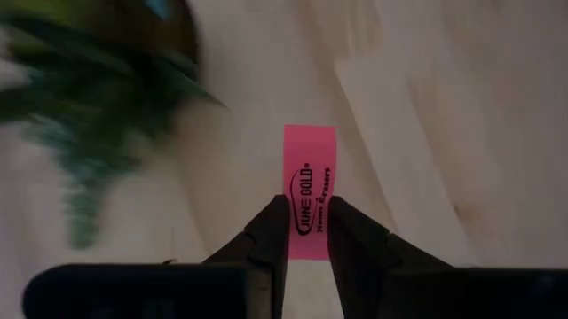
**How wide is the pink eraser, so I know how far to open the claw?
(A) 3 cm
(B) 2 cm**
B

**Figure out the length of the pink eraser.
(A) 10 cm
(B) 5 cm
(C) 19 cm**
B

